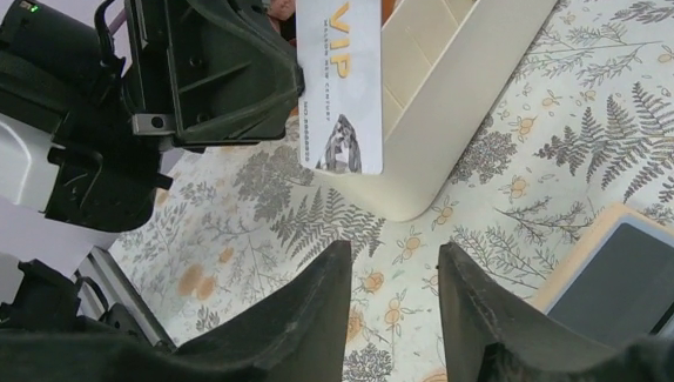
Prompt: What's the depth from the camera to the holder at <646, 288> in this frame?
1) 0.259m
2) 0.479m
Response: 1)

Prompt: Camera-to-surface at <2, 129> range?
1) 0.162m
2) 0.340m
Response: 2)

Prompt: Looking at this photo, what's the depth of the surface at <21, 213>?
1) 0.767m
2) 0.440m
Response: 1)

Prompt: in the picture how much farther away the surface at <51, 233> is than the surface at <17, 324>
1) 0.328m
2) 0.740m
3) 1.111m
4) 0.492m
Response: 1)

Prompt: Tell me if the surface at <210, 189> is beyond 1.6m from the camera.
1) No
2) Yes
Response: 1)

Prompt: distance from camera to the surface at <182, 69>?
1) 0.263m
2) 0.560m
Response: 1)

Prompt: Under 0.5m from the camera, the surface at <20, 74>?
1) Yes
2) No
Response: 1)

